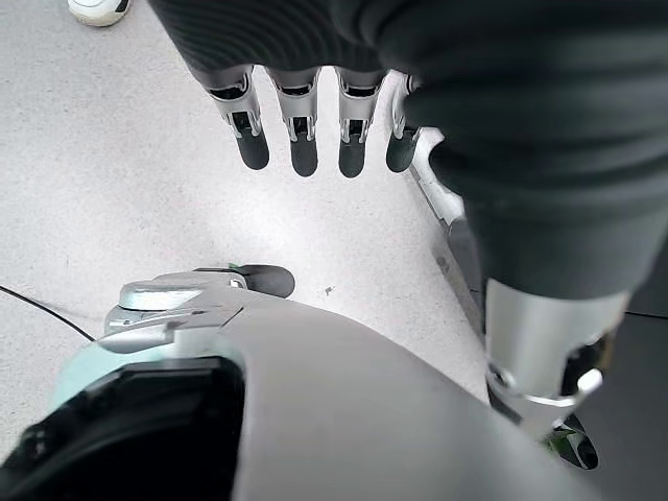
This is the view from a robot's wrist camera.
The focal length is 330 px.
What depth would a depth sensor at the camera report for the spot at 165,177? -> 58.7 cm
What depth would a depth sensor at the camera report for the spot at 204,157? -> 60.1 cm
What depth would a depth sensor at the camera report for the spot at 256,201? -> 61.8 cm
